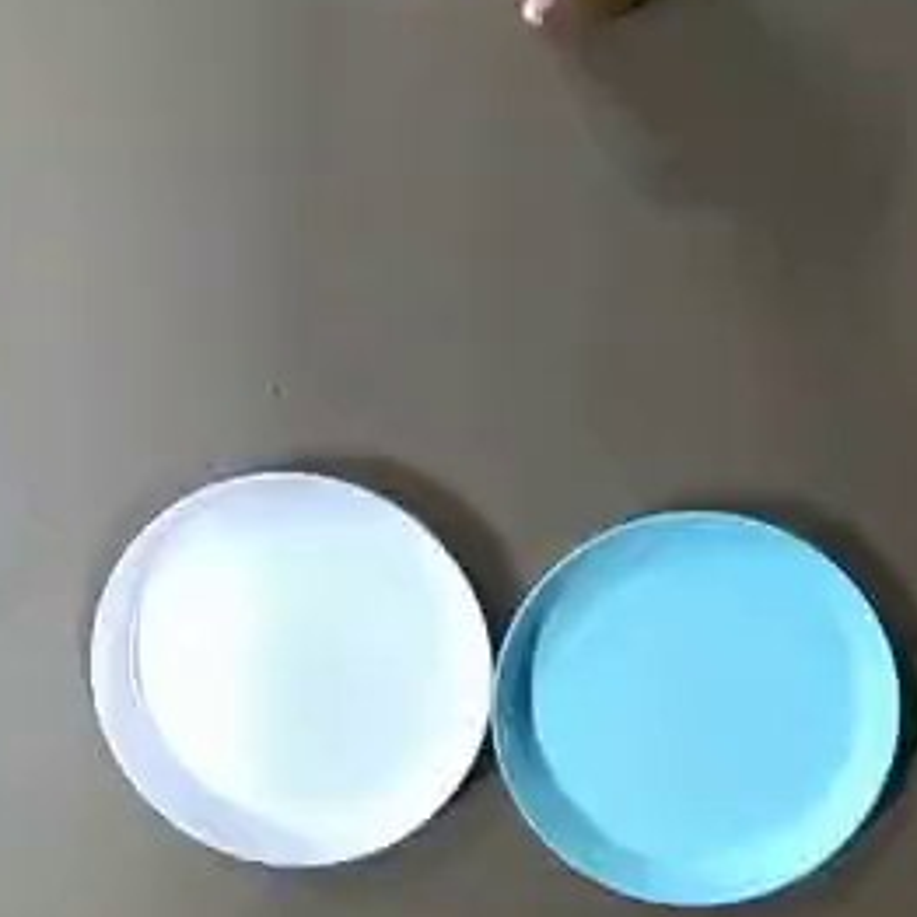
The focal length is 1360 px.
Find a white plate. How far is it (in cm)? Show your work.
Location: (295, 670)
Edge pixels: (92, 668), (491, 668)
Size in the image = 491 − 92 = 399 px
Actual size ≈ 18.5 cm
Distance = focal length × actual size / size in the image = 1360 × 18.5 / 399 = 63.1 cm
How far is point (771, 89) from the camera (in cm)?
58.5
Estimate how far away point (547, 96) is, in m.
0.59
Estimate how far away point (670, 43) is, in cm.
58.3
